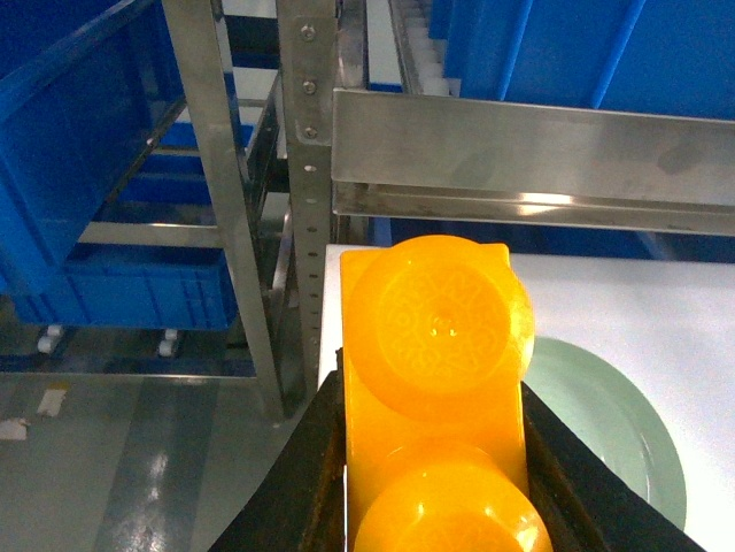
> How far away does the orange-yellow block at (436, 346) sit from the point where this was shot?
7.1 cm
> depth from camera for the pale green plate at (614, 431)
35.7 cm
> Does the spot at pixel (385, 128) appear deeper in the image than the spot at pixel (407, 253)? (yes/no)
yes
> Let me know the depth of the spot at pixel (673, 148).
33.2 cm
> What's the distance from my viewpoint to the spot at pixel (699, 18)?
27.9 cm
